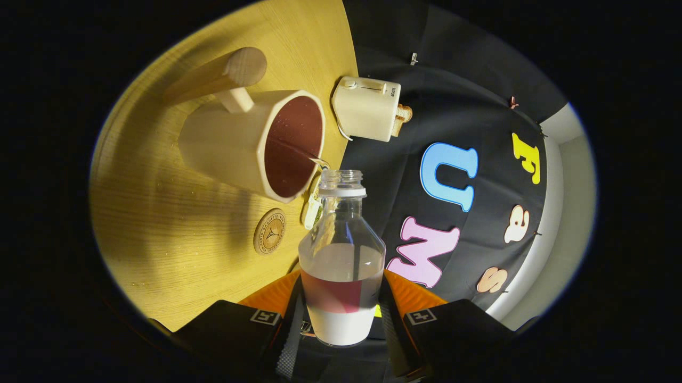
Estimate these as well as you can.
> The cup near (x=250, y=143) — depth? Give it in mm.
73 millimetres or so.
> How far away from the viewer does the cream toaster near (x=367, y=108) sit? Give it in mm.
The camera is 351 millimetres from the cream toaster near (x=367, y=108).
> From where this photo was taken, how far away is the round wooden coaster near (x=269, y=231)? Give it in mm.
Looks like 247 millimetres.
